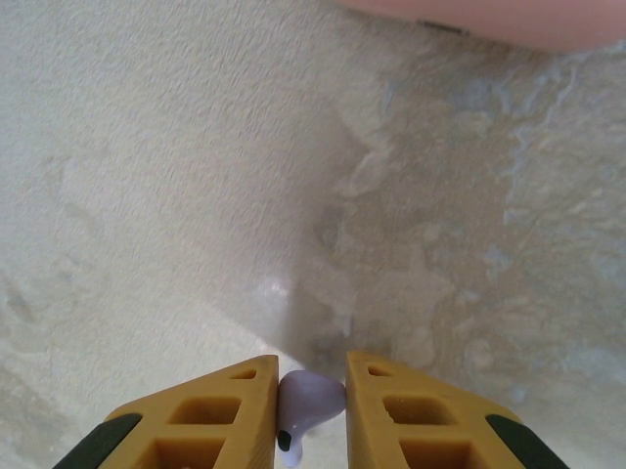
The camera is separated from the surface at 479,289 by 0.082 m.
Relative to the camera, the surface at 480,169 sits at a depth of 0.076 m.
Relative to the camera, the surface at 196,85 sits at a depth of 0.090 m.
Relative to the camera, the surface at 373,29 sits at a depth of 0.075 m.
The camera is separated from the surface at 250,389 by 0.073 m.
The distance between the lens and the surface at 137,423 is 0.061 m.
